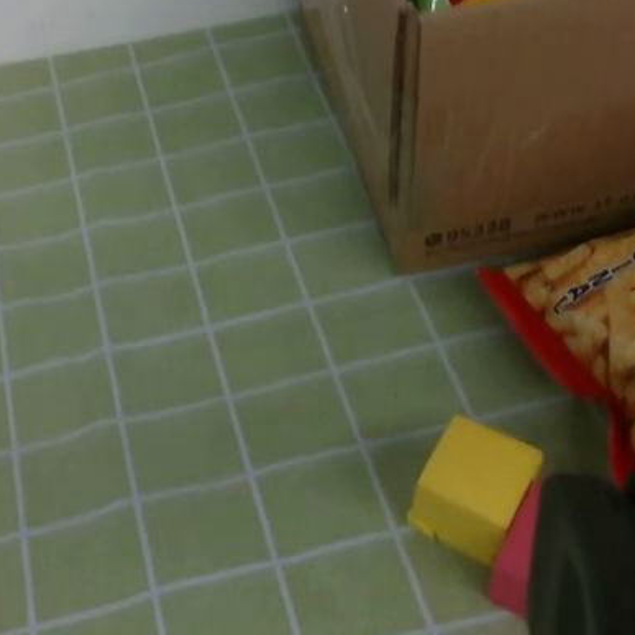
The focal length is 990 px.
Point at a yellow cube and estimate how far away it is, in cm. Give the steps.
Pixel: (479, 470)
Edge pixels: (445, 543), (500, 433)
Apparent span = √((500 − 445)² + (543 − 433)²) = 123 px
Physical span ≈ 4.8 cm
Depth = focal length × physical span ÷ apparent span = 990 × 4.8 ÷ 123 = 38.6 cm
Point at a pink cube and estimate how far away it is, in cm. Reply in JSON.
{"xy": [509, 584], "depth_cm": 34.7}
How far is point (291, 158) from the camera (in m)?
0.530
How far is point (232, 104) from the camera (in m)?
0.563
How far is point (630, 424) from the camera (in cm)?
36.7
